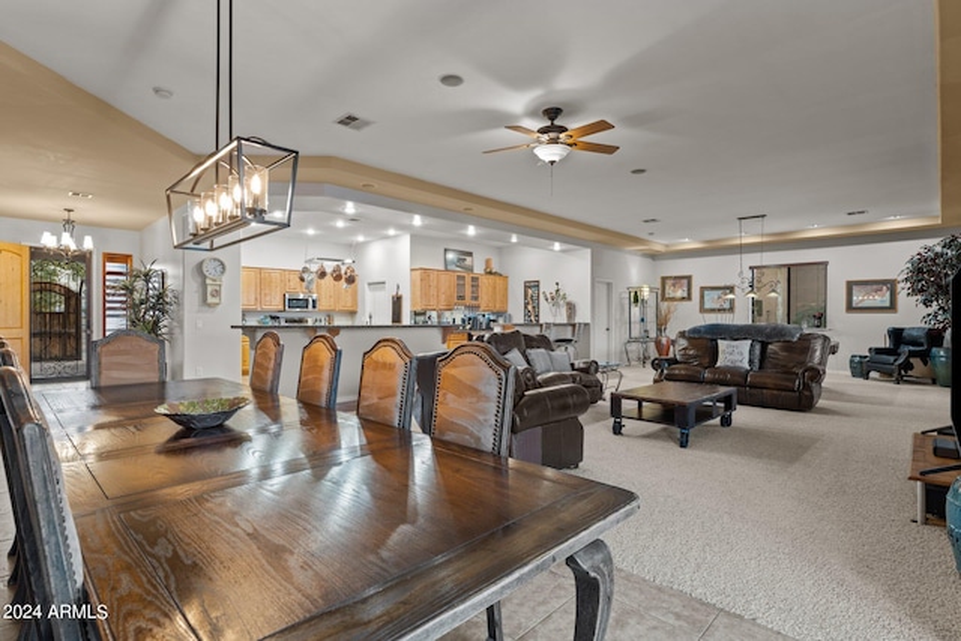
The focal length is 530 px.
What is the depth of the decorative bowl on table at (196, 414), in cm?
211.3
